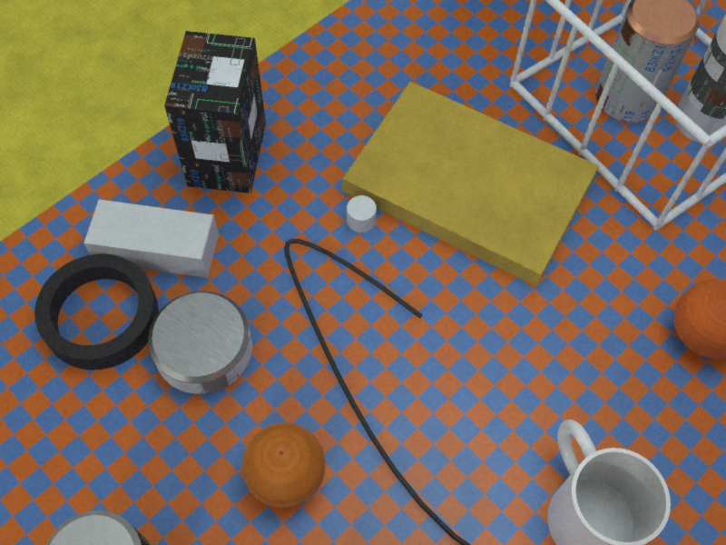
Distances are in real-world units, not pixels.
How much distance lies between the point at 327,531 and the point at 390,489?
62 millimetres

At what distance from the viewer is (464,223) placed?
2.626 ft

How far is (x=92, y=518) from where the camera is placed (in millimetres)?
573

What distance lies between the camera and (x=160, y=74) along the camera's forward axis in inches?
72.75

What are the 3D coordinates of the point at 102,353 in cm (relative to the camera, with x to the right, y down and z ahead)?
(-22.0, 6.9, 73.3)

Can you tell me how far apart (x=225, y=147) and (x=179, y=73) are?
0.247 feet

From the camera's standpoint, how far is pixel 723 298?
72.5 centimetres

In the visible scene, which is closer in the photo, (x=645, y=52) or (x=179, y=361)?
(x=179, y=361)

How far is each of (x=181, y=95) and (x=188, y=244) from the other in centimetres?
12.9

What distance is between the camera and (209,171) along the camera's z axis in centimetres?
81.3

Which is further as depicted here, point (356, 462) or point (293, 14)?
point (293, 14)

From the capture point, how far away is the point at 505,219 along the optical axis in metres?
0.804

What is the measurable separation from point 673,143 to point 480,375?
0.328 metres

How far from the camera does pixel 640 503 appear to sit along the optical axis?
0.676m

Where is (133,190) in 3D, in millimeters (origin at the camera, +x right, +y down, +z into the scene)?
(-221, -79, 839)

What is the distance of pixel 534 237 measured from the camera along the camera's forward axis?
31.30 inches

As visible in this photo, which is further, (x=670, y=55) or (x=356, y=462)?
(x=670, y=55)
